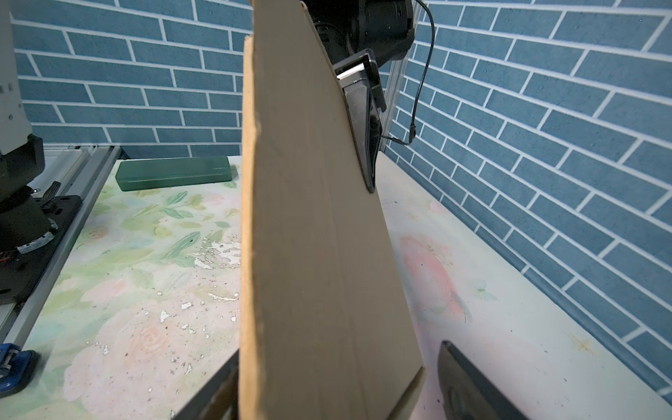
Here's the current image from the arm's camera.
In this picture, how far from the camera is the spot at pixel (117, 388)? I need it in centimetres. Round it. About 23 centimetres from the camera.
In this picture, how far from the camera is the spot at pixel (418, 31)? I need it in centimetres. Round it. It's roughly 65 centimetres from the lens.
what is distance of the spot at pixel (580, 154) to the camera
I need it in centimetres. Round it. It's roughly 39 centimetres from the lens.
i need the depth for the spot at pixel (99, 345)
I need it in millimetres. It's about 260 millimetres away.
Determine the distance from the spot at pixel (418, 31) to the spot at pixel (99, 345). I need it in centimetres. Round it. Somewhere around 87 centimetres.
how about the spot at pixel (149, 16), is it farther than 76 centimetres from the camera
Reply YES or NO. NO.
